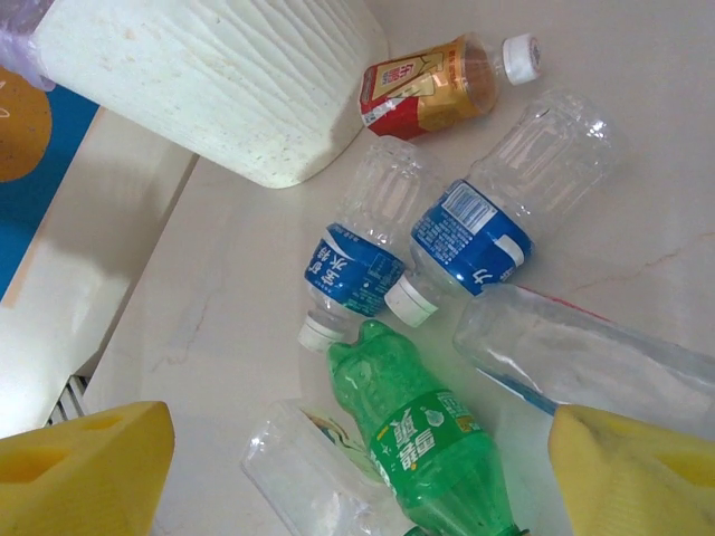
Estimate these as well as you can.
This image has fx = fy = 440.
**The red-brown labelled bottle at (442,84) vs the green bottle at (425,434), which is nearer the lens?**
green bottle

